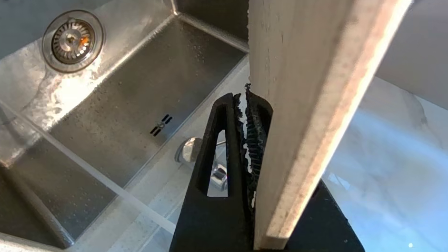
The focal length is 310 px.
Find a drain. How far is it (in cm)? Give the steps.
Location: (72, 41)
Edge pixels: (49, 64), (95, 18)
Size in pixels = √((95 − 49)² + (64 − 18)²) = 65 px
True size ≈ 11.6 cm
Distance = focal length × true size ÷ size in pixels = 310 × 11.6 ÷ 65 = 55.3 cm
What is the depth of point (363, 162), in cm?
61.4
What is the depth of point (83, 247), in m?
0.48
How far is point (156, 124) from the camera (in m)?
0.58
